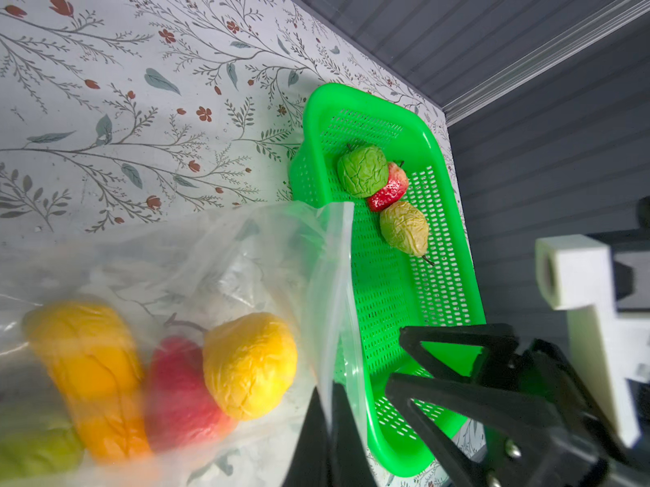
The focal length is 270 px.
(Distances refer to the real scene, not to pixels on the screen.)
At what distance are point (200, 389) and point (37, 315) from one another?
104 millimetres

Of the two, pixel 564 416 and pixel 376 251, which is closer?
pixel 564 416

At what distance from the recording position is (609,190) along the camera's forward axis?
1.703ft

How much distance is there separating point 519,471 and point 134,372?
21.3 centimetres

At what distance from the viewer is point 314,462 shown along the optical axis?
63 millimetres

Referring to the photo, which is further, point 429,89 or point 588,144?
point 429,89

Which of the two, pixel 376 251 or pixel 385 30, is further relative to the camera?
pixel 385 30

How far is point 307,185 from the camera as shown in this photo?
0.973 ft

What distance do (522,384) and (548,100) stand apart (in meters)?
0.691

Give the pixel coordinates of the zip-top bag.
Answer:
[190, 261]

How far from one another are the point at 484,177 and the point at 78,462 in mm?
819

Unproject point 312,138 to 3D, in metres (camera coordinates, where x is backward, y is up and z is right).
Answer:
(-0.256, 0.091, -0.012)

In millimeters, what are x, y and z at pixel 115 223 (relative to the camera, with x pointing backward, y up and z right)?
(-227, 15, -173)

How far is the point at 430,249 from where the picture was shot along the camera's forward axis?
43.4 cm

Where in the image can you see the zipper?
(332, 294)

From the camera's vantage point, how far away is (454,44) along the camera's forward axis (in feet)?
1.882

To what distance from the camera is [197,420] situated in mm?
172

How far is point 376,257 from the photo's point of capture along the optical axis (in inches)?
16.63

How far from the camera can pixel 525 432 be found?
12.2cm
